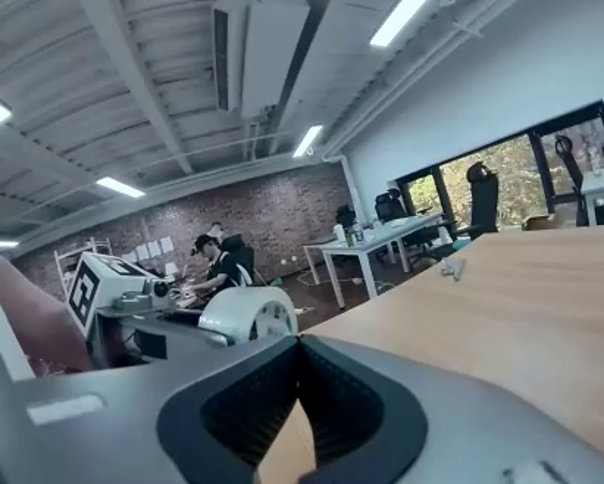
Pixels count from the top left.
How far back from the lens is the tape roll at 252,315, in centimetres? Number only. 16.9
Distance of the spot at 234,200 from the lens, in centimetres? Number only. 431.6
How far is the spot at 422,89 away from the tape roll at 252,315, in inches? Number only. 147.0
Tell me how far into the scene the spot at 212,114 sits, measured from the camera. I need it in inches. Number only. 103.6
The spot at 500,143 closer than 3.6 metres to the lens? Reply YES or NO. YES.
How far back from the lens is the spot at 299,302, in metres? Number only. 3.055
